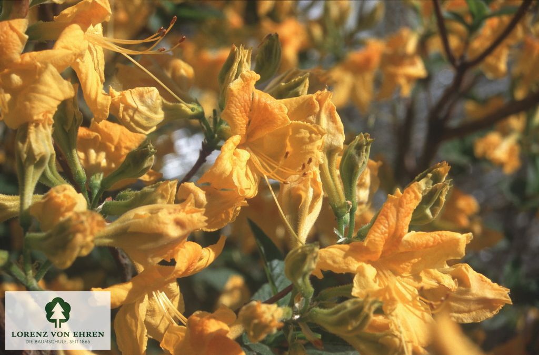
What's the minimum gripper opening that fits around the flower bud at 152,229? Answer in inches. Number only. Answer: 0.7
In this image, which is closer: the long stamen at 282,213 or the flower bud at 152,229? Answer: flower bud
From this vantage point, how far off is the green leaf at 278,283? Answer in inches. Number only. Answer: 13.3
At what distance from the camera does the yellow flower at 413,271 appear? Answer in inches. Number only. Answer: 11.6
Longest visible extent of the flower bud at 152,229? Answer in inches. Number only. Answer: 1.3
